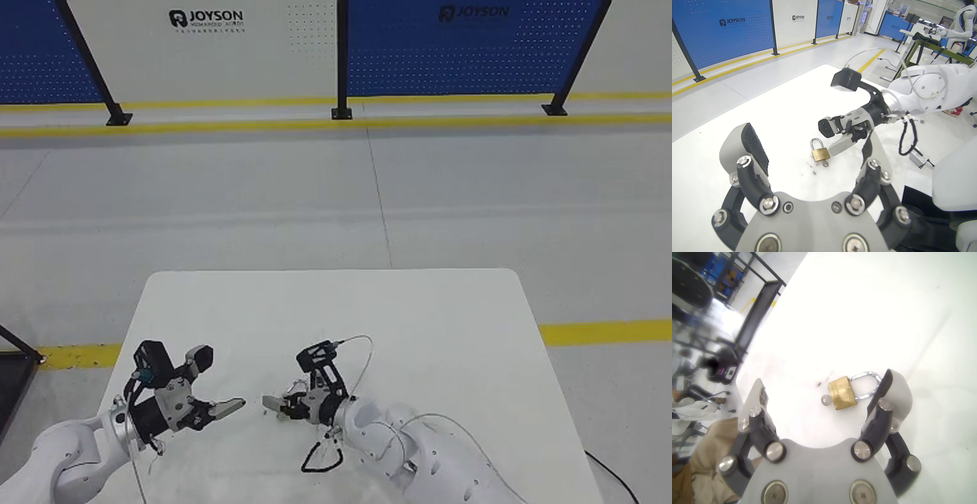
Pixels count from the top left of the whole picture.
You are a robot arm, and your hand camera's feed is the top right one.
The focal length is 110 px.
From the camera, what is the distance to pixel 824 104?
0.49 meters

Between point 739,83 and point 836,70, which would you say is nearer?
point 836,70

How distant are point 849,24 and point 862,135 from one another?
5877 millimetres

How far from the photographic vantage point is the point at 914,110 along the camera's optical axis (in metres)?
0.23

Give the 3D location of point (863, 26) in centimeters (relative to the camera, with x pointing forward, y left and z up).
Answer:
(481.6, -208.5, 448.9)

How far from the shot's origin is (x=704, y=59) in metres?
1.48

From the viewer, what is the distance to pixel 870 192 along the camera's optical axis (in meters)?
0.07

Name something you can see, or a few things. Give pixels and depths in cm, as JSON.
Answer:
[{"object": "brass padlock", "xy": [820, 152], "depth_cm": 32.3}, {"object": "small silver box", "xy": [919, 157], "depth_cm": 101.4}, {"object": "small silver key", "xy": [825, 163], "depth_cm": 31.5}]

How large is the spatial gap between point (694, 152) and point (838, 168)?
39.8 centimetres

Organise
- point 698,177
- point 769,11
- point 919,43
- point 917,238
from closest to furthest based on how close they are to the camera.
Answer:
1. point 698,177
2. point 917,238
3. point 919,43
4. point 769,11

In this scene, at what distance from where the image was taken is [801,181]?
0.28m

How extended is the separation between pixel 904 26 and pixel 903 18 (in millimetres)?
314

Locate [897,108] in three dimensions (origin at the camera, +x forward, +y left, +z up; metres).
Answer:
(0.227, -0.165, 0.039)

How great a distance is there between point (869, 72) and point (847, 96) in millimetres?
2278

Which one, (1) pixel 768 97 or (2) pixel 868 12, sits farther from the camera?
(2) pixel 868 12

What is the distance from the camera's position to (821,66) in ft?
2.43

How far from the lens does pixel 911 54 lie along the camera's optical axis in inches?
57.63

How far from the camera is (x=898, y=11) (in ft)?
13.29
